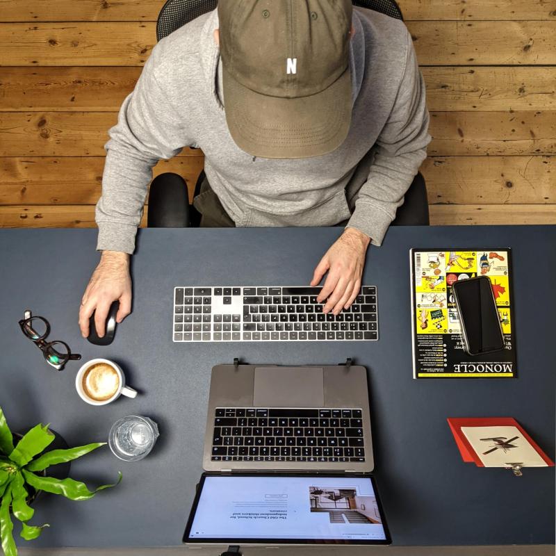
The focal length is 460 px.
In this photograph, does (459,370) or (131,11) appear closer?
(459,370)

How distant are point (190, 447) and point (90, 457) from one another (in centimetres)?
22

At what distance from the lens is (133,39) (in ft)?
6.48

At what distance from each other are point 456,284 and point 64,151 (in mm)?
1665

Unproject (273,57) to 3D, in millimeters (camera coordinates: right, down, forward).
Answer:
(-7, -346, 716)

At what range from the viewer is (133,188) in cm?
112

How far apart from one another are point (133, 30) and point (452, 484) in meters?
2.07

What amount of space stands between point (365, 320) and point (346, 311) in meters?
0.05

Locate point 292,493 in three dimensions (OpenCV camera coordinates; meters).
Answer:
(0.03, 0.41, 0.87)

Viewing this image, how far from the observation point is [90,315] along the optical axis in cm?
104

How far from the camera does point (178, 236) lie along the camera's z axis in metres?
1.10

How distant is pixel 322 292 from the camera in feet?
3.44

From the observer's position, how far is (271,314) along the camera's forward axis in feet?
3.46

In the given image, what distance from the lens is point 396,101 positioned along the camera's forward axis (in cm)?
101

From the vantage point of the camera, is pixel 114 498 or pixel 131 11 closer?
pixel 114 498

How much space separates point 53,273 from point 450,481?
39.9 inches

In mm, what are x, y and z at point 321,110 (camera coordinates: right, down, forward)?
(74, -286, 779)

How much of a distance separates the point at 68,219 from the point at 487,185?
174 centimetres

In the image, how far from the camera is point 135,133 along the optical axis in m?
1.08

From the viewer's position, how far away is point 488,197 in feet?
6.19

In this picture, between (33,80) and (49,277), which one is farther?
(33,80)
